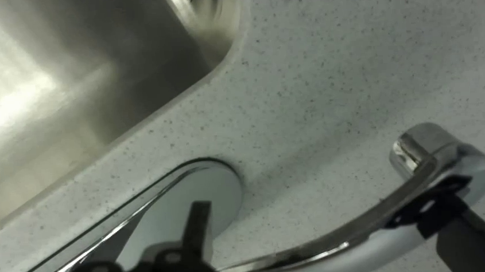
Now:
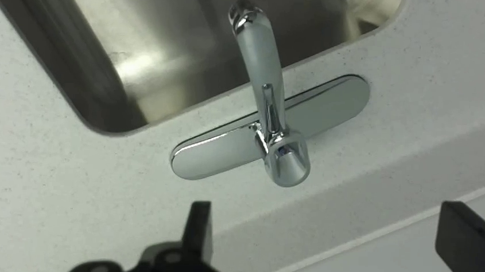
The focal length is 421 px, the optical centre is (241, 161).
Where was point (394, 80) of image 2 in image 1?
[284, 150]
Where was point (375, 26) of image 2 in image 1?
[221, 67]
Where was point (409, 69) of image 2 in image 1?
[304, 126]
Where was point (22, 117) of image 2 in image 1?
out of view
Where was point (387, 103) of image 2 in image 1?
[287, 189]
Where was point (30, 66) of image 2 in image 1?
out of view
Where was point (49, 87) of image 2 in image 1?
out of view
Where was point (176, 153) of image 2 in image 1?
out of view
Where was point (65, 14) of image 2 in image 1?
out of view
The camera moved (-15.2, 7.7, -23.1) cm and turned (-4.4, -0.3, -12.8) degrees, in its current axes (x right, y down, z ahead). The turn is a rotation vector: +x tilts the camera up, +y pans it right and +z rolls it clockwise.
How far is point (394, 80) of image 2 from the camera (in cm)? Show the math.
Match in image 1: (284, 150)
Lens distortion: small
With the camera's turn undone = (284, 150) rotated by (4.4, 0.3, 12.8) degrees = (291, 128)
Disparity in x = 291 - 394 = -103 px
Pixels from centre = 291 - 241 = 50 px
Depth = (focal length × move right - pixels from centre × move ahead) / disparity = (421 × (-15.2) - 50 × (-23.1)) / (-103) = (-6399.2 - (-1155)) / (-103) = -5244.2 / (-103) = 50.9 cm
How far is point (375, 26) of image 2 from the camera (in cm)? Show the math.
Match in image 1: (221, 67)
Lens distortion: small
With the camera's turn undone = (221, 67) rotated by (4.4, 0.3, 12.8) degrees = (248, 31)
Disparity in x = 248 - 375 = -127 px
Pixels from centre = 248 - 241 = 7 px
Depth = (focal length × move right - pixels from centre × move ahead) / disparity = (421 × (-15.2) - 7 × (-23.1)) / (-127) = (-6399.2 - (-161.7)) / (-127) = -6237.5 / (-127) = 49.1 cm
